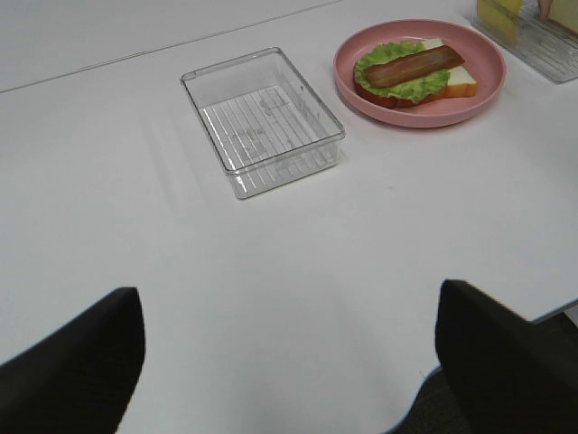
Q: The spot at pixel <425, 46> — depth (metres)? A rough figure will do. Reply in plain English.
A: The range from the camera to the spot at pixel <425, 46> is 0.60 m.
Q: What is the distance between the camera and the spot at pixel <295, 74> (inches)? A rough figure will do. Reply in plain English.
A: Relative to the camera, the spot at pixel <295, 74> sits at a depth of 21 in.
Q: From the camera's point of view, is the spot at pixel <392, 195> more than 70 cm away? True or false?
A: False
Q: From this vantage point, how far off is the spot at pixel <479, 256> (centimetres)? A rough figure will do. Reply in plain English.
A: The spot at pixel <479, 256> has a depth from the camera of 41 cm.
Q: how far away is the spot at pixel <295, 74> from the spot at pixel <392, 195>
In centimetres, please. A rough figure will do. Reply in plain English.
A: The actual distance between the spot at pixel <392, 195> and the spot at pixel <295, 74> is close to 19 cm.
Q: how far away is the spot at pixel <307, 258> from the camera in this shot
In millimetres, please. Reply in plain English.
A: The spot at pixel <307, 258> lies at roughly 424 mm from the camera.
